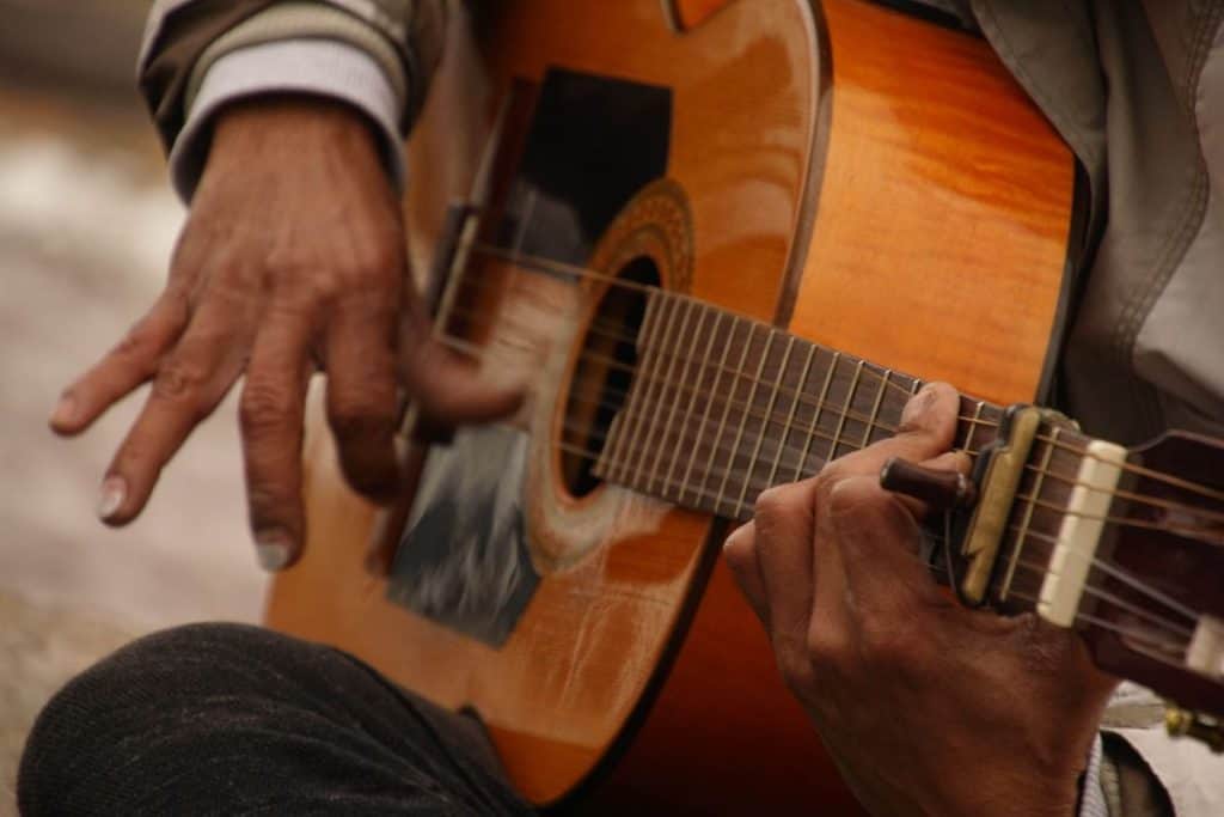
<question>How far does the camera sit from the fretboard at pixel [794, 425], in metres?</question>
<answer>1.137 metres</answer>
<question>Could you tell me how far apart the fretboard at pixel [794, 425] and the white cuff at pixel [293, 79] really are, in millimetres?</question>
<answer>378 millimetres</answer>
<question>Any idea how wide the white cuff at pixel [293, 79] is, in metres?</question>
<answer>0.091 metres</answer>
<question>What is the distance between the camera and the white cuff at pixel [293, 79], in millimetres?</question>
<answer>1392 millimetres</answer>
